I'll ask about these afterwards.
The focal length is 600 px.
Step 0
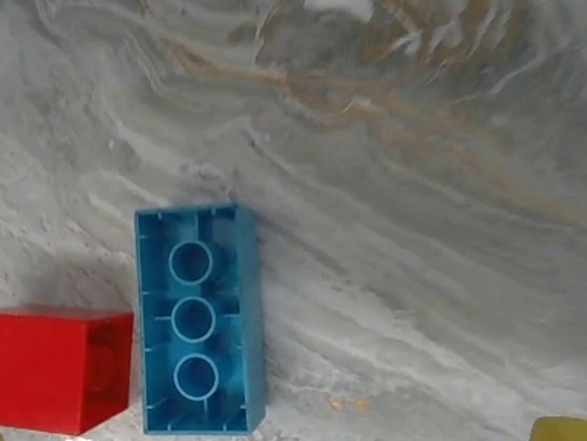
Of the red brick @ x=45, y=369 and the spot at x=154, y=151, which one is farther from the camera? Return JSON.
{"result": "spot at x=154, y=151"}
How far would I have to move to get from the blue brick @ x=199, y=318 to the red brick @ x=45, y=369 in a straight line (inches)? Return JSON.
{"result_in": 1.8}
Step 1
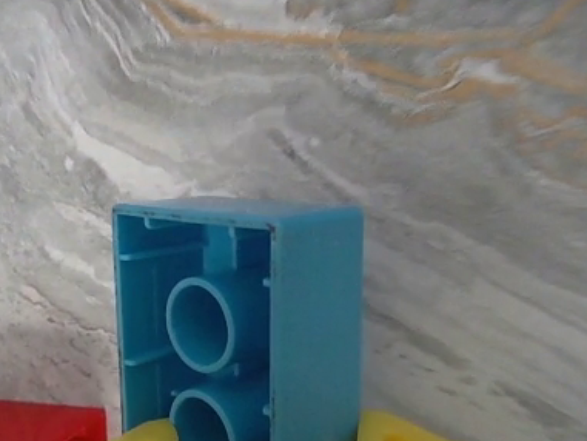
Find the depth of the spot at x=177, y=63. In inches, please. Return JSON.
{"result_in": 4.7}
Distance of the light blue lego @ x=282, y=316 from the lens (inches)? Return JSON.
{"result_in": 2.8}
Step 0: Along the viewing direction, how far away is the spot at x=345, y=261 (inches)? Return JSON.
{"result_in": 7.2}
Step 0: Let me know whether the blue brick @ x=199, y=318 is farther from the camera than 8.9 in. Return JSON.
{"result": false}
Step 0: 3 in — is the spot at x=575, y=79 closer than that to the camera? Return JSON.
{"result": false}
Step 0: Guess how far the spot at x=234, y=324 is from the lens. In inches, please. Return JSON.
{"result_in": 7.0}
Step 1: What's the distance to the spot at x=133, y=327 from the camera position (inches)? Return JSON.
{"result_in": 3.4}
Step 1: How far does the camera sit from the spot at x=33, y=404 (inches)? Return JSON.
{"result_in": 5.1}
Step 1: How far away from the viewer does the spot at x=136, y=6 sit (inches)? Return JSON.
{"result_in": 4.7}
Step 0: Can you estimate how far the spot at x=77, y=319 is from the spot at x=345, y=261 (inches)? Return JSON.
{"result_in": 3.1}
